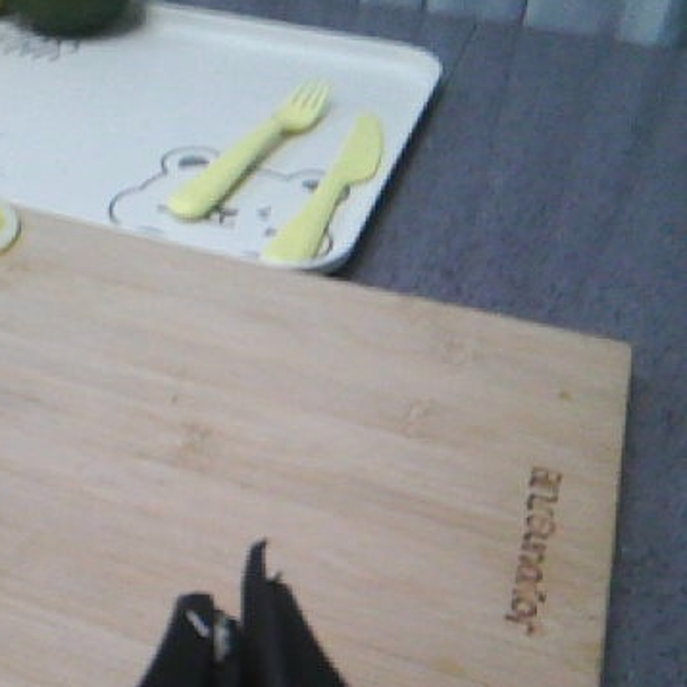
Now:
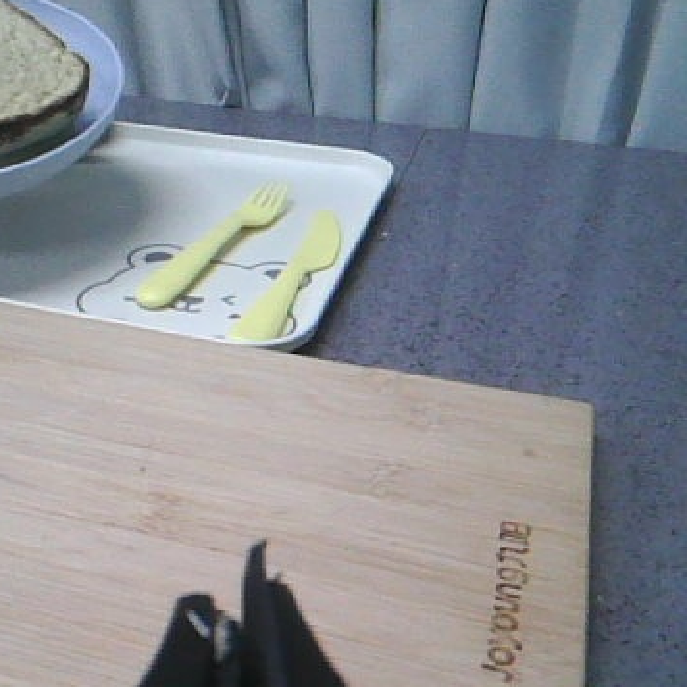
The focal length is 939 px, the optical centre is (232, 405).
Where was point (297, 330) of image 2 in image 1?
[333, 250]
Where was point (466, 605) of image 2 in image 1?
[492, 554]
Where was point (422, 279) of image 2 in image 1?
[464, 196]
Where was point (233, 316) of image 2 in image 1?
[269, 232]
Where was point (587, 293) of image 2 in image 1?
[635, 217]
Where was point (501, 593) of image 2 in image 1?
[527, 543]
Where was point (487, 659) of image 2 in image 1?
[510, 609]
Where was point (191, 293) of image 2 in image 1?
[226, 204]
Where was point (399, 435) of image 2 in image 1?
[433, 372]
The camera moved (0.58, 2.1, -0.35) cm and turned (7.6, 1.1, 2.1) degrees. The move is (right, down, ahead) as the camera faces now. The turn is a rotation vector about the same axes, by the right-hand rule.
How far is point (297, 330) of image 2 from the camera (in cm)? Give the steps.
Match in image 1: (333, 250)
Lens distortion: small
With the camera's turn undone = (333, 250) rotated by (-7.6, -1.1, -2.1) degrees = (310, 373)
Disparity in y = 373 − 330 = 43 px
Pixels from centre = 373 − 405 = -32 px
Depth = (focal length × move down − pixels from centre × move ahead) / disparity = (939 × 2.1 − (-32) × (-0.35)) / 43 = (1971.9 − 11.2) / 43 = 1960.7 / 43 = 45.6 cm
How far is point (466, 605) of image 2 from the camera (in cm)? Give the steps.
Match in image 1: (492, 554)
Lens distortion: small
With the camera's turn undone = (492, 554) rotated by (-7.6, -1.1, -2.1) degrees = (488, 674)
Disparity in y = 674 − 605 = 69 px
Pixels from centre = 674 − 405 = 269 px
Depth = (focal length × move down − pixels from centre × move ahead) / disparity = (939 × 2.1 − 269 × (-0.35)) / 69 = (1971.9 − (-94.15)) / 69 = 2066.05 / 69 = 29.9 cm
